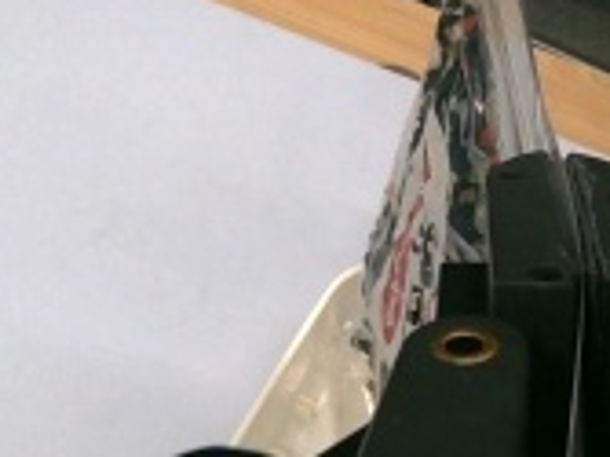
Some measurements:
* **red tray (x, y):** no red tray visible
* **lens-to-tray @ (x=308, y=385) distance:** 36.0 cm
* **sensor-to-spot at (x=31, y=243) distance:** 42.9 cm
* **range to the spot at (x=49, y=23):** 50.7 cm
